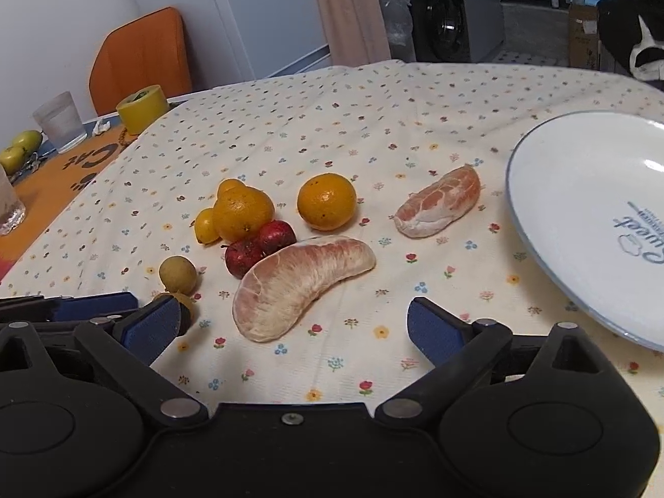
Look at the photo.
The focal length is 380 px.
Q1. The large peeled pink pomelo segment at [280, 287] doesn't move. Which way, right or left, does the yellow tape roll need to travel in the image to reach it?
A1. Right.

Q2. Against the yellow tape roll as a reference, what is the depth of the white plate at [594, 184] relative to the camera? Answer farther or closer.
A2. Closer.

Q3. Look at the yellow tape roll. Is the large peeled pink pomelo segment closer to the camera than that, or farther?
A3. Closer.

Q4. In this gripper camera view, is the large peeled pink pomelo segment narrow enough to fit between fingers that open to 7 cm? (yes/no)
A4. Yes.

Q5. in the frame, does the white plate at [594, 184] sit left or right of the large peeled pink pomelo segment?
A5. Right.

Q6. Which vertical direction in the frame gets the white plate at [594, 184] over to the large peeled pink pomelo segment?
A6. Down.

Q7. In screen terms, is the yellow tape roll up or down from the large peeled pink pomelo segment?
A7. Up.

